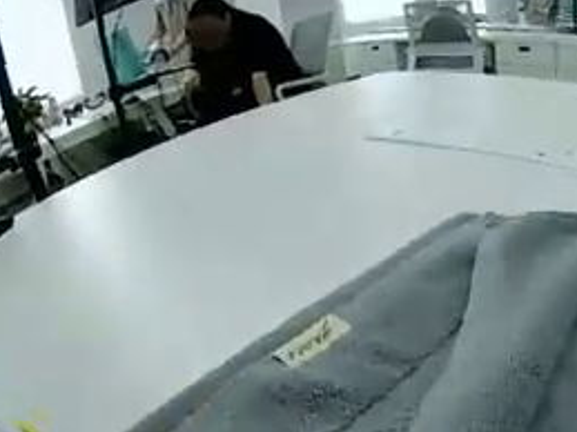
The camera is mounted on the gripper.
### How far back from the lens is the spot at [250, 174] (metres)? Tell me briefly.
The estimated depth of the spot at [250, 174] from the camera is 0.566 m.

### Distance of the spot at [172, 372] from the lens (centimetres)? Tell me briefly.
In camera coordinates, the spot at [172, 372] has a depth of 24.5 cm.

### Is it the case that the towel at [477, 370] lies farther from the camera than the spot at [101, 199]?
No

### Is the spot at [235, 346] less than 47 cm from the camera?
Yes

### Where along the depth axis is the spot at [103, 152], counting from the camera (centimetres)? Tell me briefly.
The z-distance from the camera to the spot at [103, 152] is 201.0 cm.

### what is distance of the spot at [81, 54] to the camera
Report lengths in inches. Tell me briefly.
The z-distance from the camera to the spot at [81, 54] is 142.4 in.

